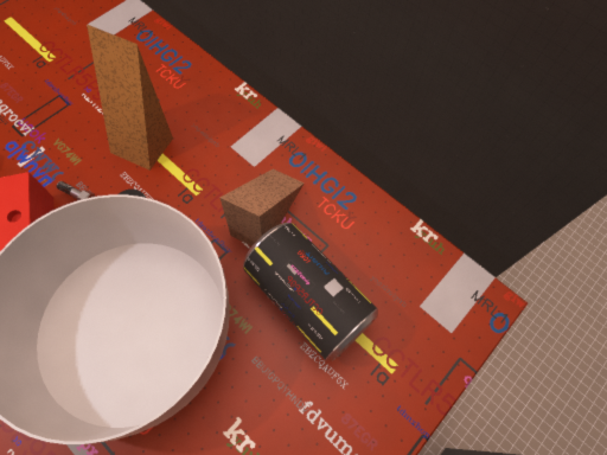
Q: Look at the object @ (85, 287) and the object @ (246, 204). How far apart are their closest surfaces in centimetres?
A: 3.2
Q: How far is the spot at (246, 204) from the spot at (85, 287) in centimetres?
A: 18.7
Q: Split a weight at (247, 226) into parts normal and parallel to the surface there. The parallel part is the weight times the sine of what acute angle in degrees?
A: 90
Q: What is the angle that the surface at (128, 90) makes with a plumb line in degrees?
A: 19
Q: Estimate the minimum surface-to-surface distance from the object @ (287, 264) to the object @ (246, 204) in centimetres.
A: 0.7
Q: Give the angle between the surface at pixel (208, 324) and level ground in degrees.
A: 0
